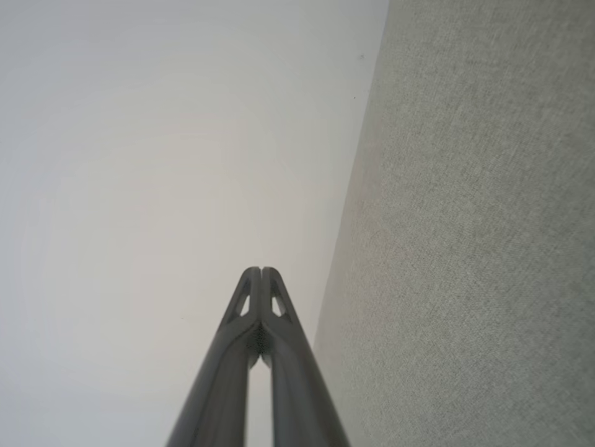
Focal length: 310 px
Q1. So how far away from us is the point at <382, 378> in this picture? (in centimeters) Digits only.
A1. 28.4

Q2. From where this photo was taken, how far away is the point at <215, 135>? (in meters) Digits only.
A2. 0.482

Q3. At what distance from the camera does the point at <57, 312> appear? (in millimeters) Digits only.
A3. 524

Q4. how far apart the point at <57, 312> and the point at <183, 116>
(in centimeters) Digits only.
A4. 44.3

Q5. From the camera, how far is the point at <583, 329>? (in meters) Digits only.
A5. 0.127

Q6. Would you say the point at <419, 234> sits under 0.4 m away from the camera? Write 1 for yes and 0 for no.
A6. 1

